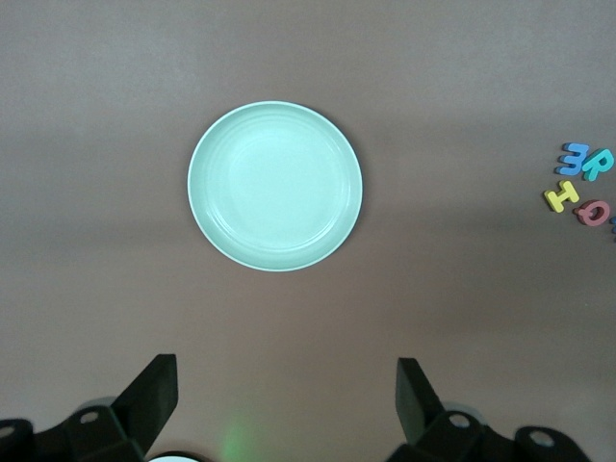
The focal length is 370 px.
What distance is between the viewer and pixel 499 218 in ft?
1.532

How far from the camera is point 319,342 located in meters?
0.530

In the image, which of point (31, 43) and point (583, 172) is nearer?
point (31, 43)

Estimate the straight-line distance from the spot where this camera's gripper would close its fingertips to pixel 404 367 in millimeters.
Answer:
53

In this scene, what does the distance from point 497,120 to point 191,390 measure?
0.555 metres

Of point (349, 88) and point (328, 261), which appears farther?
point (328, 261)

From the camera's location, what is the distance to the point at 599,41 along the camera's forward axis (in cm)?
39.6

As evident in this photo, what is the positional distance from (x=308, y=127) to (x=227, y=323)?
0.942 feet

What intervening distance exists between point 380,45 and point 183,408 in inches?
22.52

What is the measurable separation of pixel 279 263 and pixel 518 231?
306mm

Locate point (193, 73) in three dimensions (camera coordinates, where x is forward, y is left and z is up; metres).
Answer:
(0.404, 0.128, 0.176)

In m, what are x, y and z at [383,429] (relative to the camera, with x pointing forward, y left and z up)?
(0.589, -0.115, -0.309)

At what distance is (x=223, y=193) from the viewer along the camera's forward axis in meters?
0.447

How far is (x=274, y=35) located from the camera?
392 mm

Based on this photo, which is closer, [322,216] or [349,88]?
[349,88]

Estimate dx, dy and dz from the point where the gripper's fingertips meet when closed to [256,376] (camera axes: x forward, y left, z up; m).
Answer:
(0.387, 0.070, -0.148)

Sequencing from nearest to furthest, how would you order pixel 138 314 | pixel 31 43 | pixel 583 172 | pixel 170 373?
pixel 170 373 → pixel 31 43 → pixel 583 172 → pixel 138 314

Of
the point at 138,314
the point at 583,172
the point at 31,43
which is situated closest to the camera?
the point at 31,43

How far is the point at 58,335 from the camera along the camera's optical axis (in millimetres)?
525

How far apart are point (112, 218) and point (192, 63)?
0.214 metres

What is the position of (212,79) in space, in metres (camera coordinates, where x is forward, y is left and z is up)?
(0.407, 0.108, 0.171)

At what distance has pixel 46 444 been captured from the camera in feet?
0.328

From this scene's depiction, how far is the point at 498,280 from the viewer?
498mm

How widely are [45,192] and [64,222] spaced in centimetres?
4.1

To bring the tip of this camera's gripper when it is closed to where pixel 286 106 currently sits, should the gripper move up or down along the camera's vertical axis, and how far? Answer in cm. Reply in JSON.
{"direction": "up", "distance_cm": 19.9}

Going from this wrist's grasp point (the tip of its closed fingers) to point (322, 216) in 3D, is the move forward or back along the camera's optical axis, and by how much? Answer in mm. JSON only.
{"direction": "forward", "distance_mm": 293}

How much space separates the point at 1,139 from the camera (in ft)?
1.406
